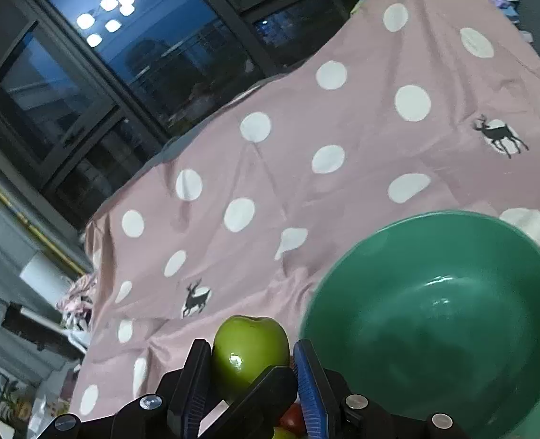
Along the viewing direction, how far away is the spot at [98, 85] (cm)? 100.1 cm
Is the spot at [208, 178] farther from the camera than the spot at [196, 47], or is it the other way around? the spot at [196, 47]
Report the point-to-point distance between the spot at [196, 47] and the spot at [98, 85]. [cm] 44.4 cm
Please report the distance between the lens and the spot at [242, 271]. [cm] 46.3 cm
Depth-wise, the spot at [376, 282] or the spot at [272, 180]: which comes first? the spot at [376, 282]
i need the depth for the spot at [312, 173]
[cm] 53.5 cm
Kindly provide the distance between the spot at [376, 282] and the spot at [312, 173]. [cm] 30.8 cm
